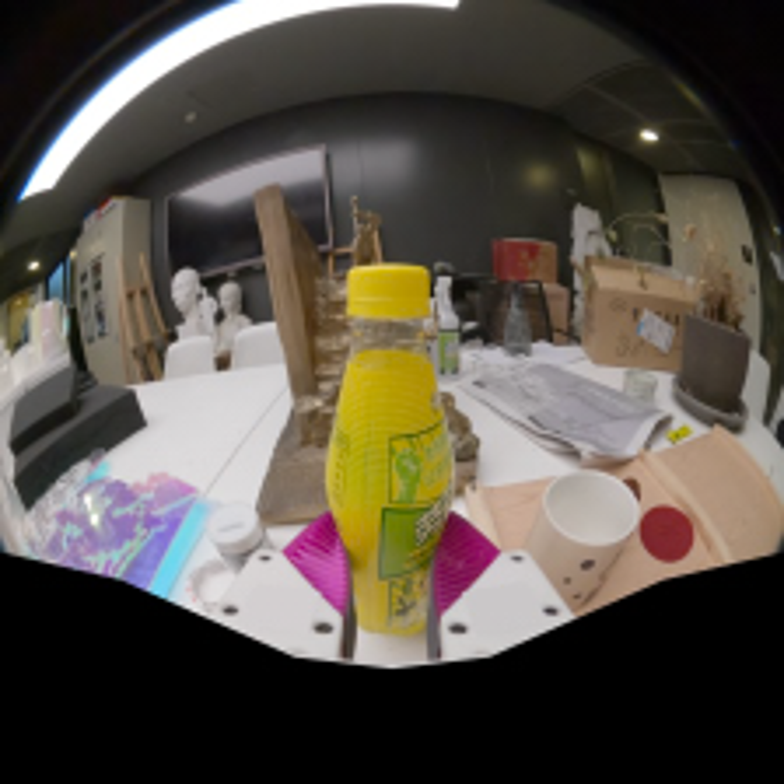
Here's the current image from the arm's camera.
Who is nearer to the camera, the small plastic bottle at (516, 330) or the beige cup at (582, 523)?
The beige cup.
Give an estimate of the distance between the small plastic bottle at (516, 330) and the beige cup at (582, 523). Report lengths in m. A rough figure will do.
0.65m.
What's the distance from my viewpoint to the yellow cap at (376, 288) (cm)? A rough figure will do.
9cm.
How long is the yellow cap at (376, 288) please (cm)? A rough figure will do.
3cm.
